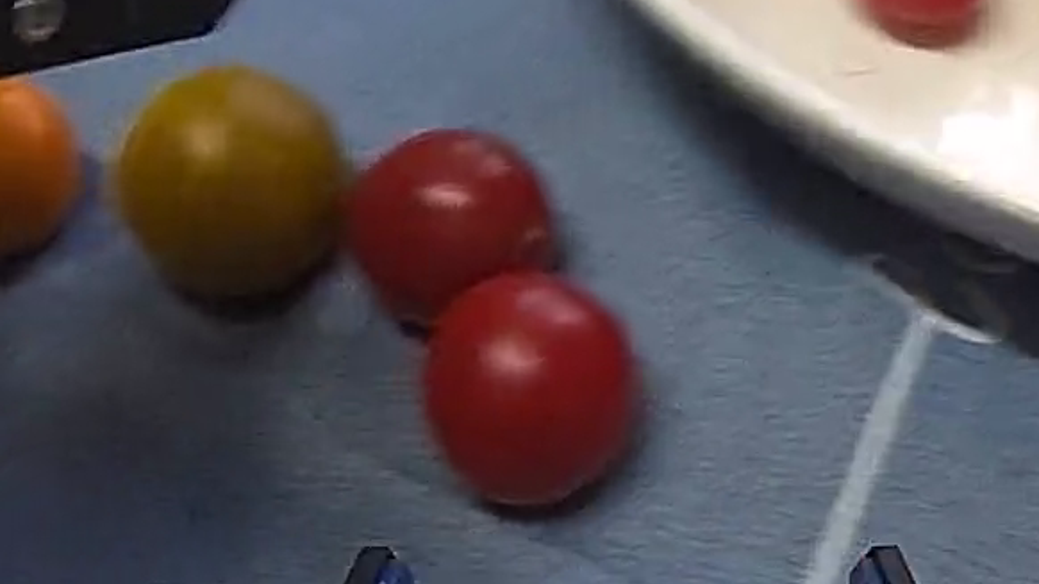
Which side of the yellow-green fruit at (x=227, y=181), right or left as the camera sees it, would you poke so that it slides farther from the red tomato at (x=523, y=374)?
=> right
If the arm must approach the red tomato at (x=523, y=374) from the side without crossing over the yellow-green fruit at (x=227, y=181) in the image, should it come from the right or left?
=> right
If you push the white oval plate at (x=980, y=133) toward the centre of the photo, on which side of it are you, left or right?
=> right
